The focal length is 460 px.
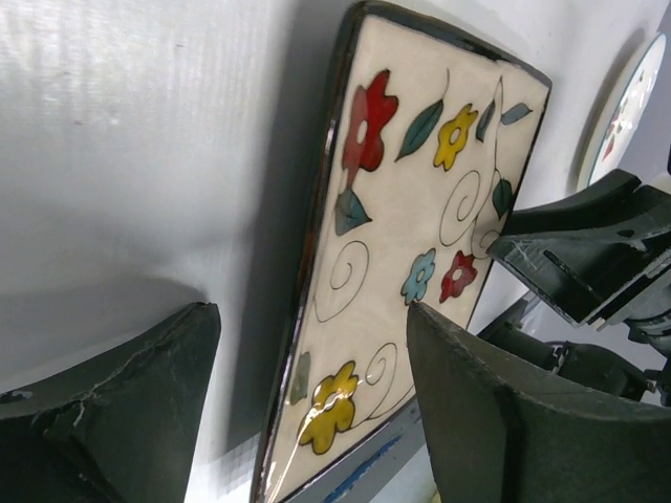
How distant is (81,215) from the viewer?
0.362 ft

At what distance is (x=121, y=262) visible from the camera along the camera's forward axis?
0.125 meters

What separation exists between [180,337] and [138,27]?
2.94 inches

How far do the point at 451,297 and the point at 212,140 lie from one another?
0.678ft

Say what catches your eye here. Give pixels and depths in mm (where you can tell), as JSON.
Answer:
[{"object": "table", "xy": [72, 157], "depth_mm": 103}, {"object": "square floral cream plate", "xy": [397, 241]}]

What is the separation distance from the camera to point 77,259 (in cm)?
11.4

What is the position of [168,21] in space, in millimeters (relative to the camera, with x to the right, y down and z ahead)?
(-41, -56, 109)

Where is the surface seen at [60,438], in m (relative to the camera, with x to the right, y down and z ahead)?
(-0.037, 0.025, 0.058)

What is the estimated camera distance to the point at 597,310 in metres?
0.301

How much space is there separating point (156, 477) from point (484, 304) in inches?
16.60

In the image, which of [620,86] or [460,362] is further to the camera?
[620,86]

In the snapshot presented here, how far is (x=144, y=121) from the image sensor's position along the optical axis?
11.4 cm

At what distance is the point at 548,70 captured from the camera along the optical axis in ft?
1.103

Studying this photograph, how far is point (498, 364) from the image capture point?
9.4 cm

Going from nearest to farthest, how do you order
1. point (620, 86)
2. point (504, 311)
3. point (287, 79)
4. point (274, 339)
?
point (287, 79)
point (274, 339)
point (620, 86)
point (504, 311)

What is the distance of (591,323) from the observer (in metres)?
0.310

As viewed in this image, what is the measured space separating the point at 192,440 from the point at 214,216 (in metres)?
0.068

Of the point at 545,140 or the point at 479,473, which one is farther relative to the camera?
the point at 545,140
